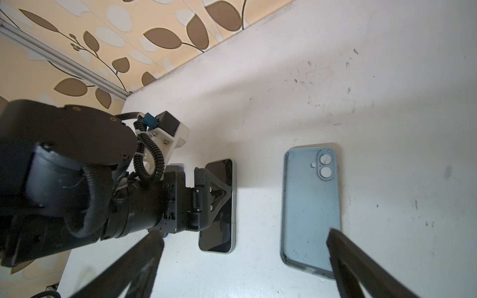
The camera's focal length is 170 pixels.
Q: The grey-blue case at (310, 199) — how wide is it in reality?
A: 2.9in
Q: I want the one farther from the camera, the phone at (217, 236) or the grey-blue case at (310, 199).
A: The phone
